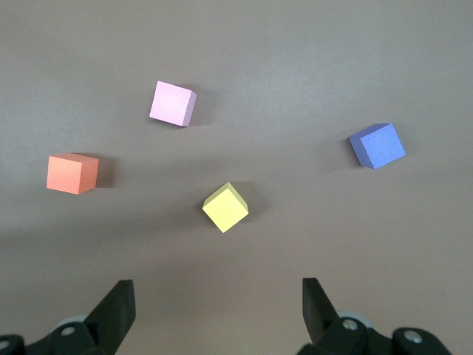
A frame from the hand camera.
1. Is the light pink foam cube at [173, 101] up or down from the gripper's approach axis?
up
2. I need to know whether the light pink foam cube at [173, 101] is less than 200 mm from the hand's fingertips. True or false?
false
